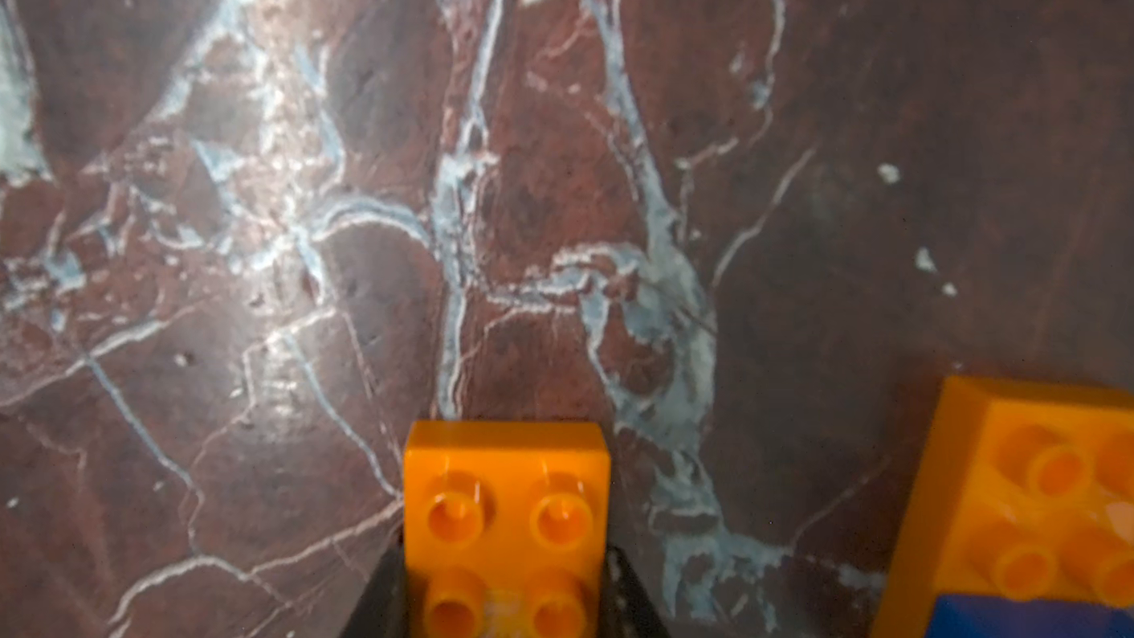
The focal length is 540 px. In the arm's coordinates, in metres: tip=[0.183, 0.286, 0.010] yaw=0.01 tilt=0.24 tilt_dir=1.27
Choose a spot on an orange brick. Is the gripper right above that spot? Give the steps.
Orange brick: at (1054, 465)
Spot straight below the gripper: (502, 573)
Offset right in the picture ≈ 0.083 m
Offset up in the picture ≈ 0.025 m
Picture right, in the arm's axes = (cos(yaw), sin(yaw)) = (cos(0.01), sin(0.01)) = (1.000, 0.010)
Picture up, in the arm's axes = (-sin(yaw), cos(yaw)) = (-0.010, 1.000)
Move = offset right × picture right + offset up × picture up = 0.083 × (1.000, 0.010) + 0.025 × (-0.010, 1.000) = (0.083, 0.026) m
Target = tip + move = (0.183, 0.286) + (0.083, 0.026) = (0.266, 0.312) m
Length of the move = √(0.083² + 0.026²) = 0.087 m
Lined up (within 0.02 m)? 0.087 ≥ 0.02, so no
